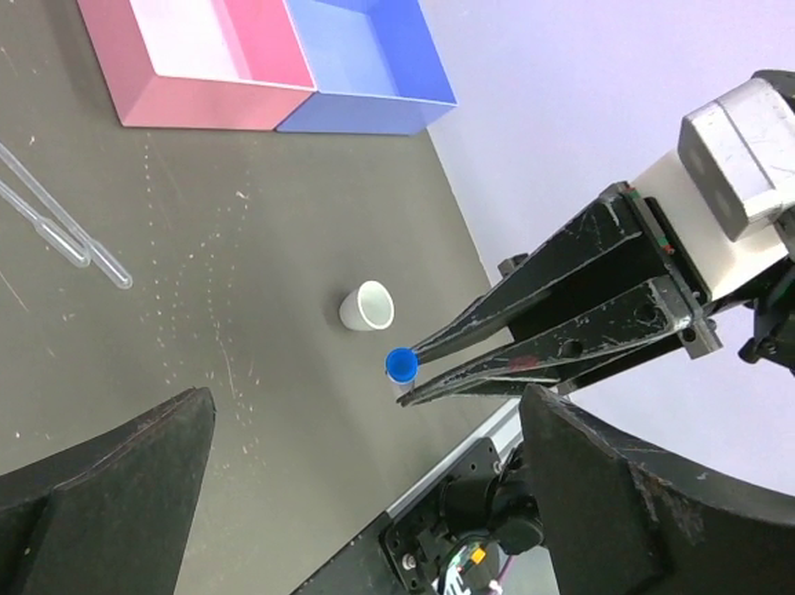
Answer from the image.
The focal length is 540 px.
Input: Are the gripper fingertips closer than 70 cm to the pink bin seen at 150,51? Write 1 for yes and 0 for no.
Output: 1
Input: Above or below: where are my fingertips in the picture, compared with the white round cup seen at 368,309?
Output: below
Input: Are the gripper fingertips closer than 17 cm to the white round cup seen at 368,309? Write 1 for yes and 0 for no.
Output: 0
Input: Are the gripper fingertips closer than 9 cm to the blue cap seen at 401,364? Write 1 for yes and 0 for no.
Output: 1
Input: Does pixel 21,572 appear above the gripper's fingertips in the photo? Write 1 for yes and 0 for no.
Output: 0
